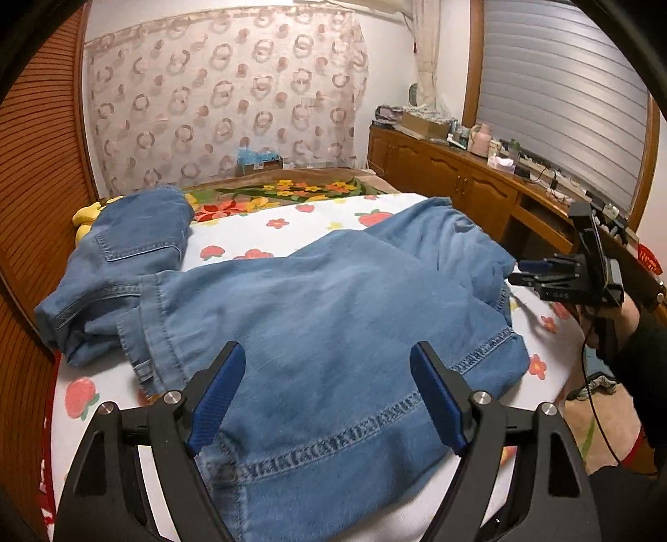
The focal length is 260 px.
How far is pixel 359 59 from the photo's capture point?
1.526 meters

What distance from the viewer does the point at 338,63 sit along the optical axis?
1514 millimetres

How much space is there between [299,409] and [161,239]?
23.9 centimetres

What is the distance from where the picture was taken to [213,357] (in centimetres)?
14.6

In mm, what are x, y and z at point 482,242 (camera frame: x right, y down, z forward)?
(247, -57, 354)

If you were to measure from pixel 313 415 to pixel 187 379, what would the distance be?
0.080m

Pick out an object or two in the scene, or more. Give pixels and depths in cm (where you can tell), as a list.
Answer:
- wooden cabinet [480,188]: 120.9 cm
- white strawberry-print sheet [267,225]: 37.8 cm
- wooden slatted wardrobe [38,167]

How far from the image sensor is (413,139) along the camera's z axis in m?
1.577

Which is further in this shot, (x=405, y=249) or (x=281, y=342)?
(x=405, y=249)

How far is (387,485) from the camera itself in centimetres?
10.3

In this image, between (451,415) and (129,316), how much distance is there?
0.684 feet

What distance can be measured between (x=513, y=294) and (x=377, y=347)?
253 mm

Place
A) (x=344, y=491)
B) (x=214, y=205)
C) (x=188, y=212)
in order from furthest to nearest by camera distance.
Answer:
(x=214, y=205) > (x=188, y=212) > (x=344, y=491)

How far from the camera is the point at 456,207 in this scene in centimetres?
141.1

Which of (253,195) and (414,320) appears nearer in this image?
(414,320)

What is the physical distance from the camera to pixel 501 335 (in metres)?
0.189

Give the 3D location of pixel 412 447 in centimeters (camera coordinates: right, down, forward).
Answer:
(4.9, 9.8, 12.0)

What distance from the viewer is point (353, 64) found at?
1.546 metres
